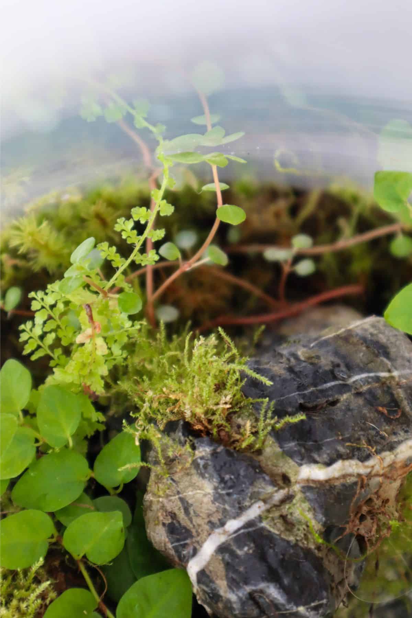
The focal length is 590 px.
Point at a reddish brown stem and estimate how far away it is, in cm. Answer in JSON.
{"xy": [215, 224], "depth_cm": 13.6}
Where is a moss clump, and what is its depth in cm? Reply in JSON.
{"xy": [194, 388], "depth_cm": 11.6}
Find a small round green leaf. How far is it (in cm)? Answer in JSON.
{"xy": [52, 481], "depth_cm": 11.9}
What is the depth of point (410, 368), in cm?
12.8
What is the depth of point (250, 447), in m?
0.113
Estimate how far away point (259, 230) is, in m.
0.180
